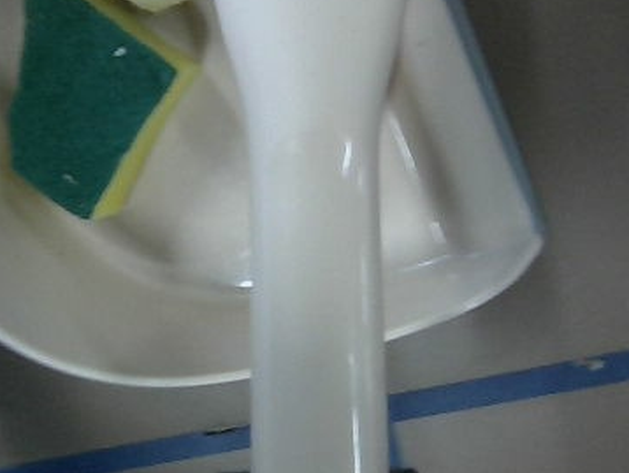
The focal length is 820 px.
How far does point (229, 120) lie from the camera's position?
10.39 inches

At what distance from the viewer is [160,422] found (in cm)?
29.5

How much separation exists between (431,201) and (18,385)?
17.0 centimetres

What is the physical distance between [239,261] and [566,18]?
0.125 metres

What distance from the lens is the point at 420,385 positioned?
275mm

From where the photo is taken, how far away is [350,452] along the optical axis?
0.146 meters

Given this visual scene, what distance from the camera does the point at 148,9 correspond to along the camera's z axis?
0.253 m

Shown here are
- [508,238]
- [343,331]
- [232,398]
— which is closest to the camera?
[343,331]

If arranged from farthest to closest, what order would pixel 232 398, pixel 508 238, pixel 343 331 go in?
1. pixel 232 398
2. pixel 508 238
3. pixel 343 331

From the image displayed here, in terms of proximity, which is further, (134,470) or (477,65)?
(134,470)

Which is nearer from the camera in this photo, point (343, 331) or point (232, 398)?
point (343, 331)

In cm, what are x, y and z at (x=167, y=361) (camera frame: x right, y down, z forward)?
(-4.4, 3.8, 24.3)

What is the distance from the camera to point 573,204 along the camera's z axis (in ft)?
0.836

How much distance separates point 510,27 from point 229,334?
0.417ft

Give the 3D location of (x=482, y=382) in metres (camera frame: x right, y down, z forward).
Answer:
(0.054, 0.048, 0.271)

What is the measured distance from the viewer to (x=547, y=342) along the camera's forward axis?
10.42 inches

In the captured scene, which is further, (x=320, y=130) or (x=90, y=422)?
(x=90, y=422)

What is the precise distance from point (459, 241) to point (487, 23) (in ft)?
0.219

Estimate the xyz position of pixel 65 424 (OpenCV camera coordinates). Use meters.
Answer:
(-0.094, 0.071, 0.303)

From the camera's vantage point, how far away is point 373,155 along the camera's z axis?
15.3 centimetres

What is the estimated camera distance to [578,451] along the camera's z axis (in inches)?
10.64

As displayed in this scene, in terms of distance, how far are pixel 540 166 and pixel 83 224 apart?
0.494 ft

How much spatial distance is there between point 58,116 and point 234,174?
0.194ft
